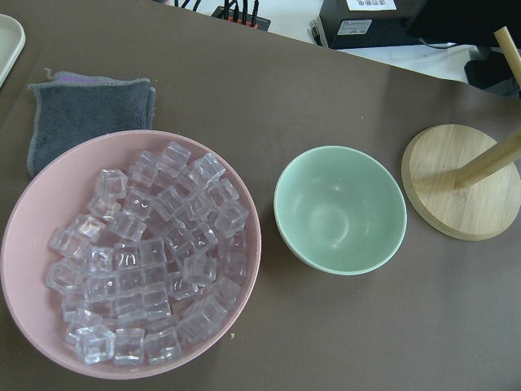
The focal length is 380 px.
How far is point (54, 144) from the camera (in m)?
0.408
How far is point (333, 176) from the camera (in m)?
0.412
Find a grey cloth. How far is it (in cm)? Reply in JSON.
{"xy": [80, 107], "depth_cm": 42.8}
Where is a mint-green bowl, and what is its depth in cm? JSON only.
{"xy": [339, 204], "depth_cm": 41.9}
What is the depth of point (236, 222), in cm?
32.4
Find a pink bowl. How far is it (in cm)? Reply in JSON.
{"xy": [59, 193], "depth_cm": 32.9}
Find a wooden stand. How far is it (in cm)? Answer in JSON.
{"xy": [460, 177], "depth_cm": 44.3}
